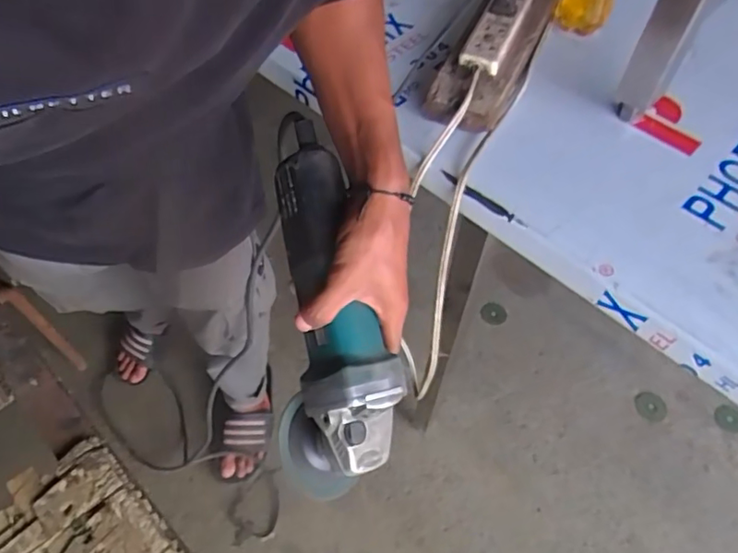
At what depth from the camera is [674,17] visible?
533mm

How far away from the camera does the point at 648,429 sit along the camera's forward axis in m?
1.322

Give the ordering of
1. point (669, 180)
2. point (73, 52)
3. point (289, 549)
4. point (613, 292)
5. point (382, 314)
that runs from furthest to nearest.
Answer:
point (289, 549) → point (669, 180) → point (613, 292) → point (382, 314) → point (73, 52)

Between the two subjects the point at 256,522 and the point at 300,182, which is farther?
the point at 256,522

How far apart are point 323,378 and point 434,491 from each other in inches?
34.95

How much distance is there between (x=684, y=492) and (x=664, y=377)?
0.261 m

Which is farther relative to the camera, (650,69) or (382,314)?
(650,69)

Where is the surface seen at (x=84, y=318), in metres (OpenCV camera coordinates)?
(-0.677, 0.100, 1.320)

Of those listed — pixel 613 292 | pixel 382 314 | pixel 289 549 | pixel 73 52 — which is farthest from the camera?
pixel 289 549

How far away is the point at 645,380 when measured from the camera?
4.496ft

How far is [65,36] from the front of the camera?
247 mm

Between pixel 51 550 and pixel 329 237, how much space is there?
1.069 ft

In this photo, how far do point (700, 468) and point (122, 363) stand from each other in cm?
133.3

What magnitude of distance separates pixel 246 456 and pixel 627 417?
87.8cm

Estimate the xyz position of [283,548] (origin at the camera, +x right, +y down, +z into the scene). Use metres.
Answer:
(-0.175, 0.557, 1.150)

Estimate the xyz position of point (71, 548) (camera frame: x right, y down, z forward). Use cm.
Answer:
(-23.1, 21.1, 43.0)

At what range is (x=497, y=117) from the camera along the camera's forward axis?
600mm

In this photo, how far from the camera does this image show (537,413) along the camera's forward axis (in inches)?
51.18

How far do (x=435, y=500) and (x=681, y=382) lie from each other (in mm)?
654

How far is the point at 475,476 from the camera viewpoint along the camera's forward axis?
1.229 metres

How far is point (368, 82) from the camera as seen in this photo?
0.438 metres

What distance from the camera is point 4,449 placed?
4.056 ft

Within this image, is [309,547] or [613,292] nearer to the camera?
[613,292]
